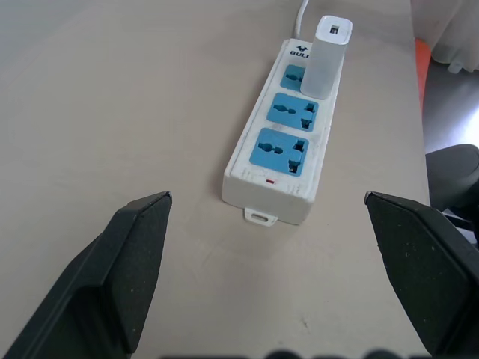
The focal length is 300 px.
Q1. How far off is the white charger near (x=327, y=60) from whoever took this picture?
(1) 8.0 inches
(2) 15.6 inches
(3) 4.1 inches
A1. 1

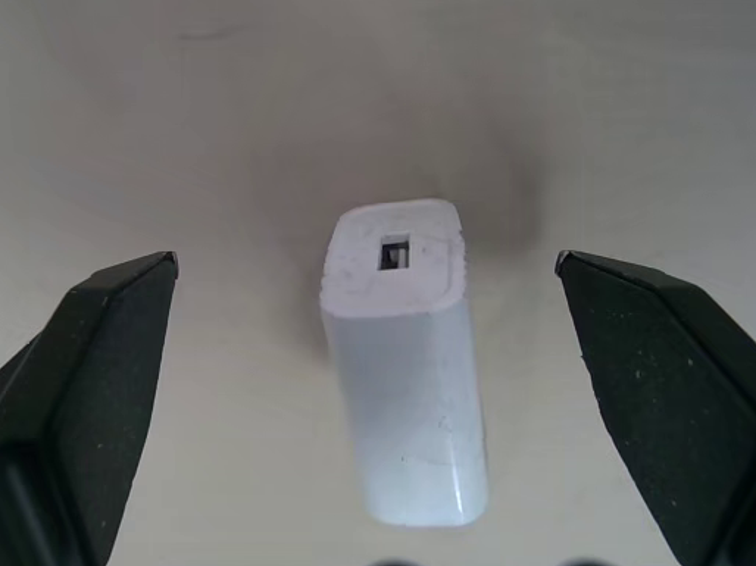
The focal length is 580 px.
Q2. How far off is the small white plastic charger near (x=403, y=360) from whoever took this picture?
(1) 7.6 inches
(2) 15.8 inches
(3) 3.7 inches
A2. 3

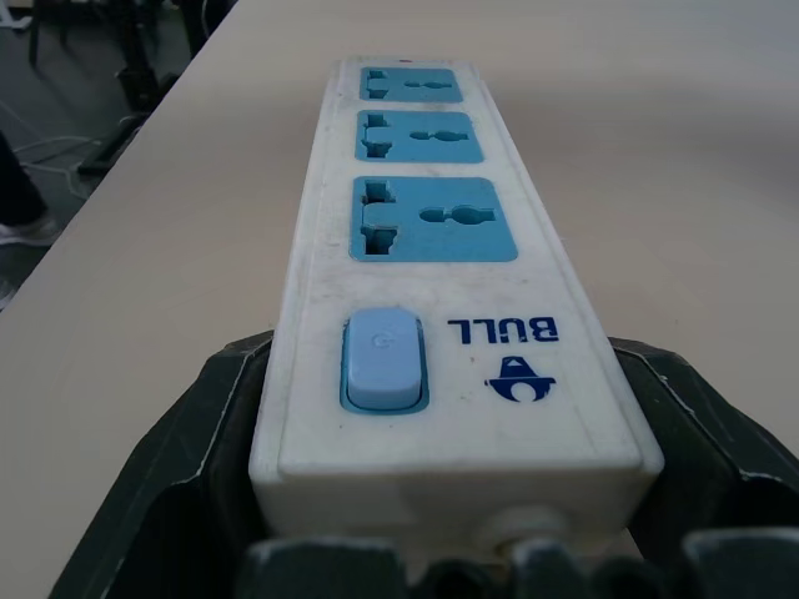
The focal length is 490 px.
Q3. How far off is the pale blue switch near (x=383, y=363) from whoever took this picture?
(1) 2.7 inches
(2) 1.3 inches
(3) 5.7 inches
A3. 1

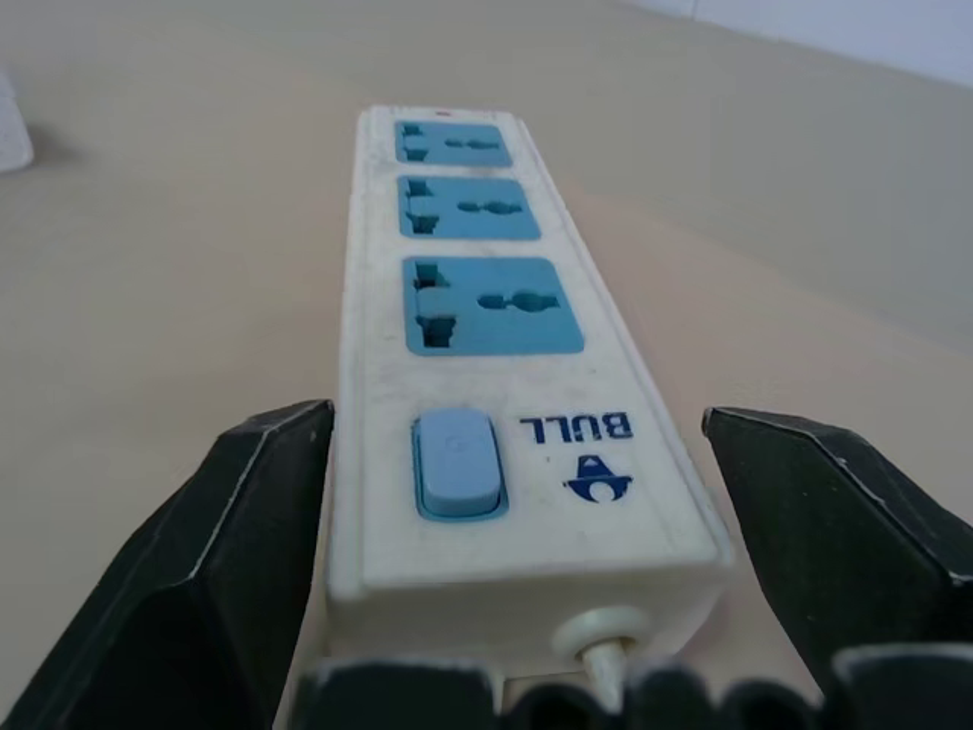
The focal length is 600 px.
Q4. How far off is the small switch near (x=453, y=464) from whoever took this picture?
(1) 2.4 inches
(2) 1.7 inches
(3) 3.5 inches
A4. 3

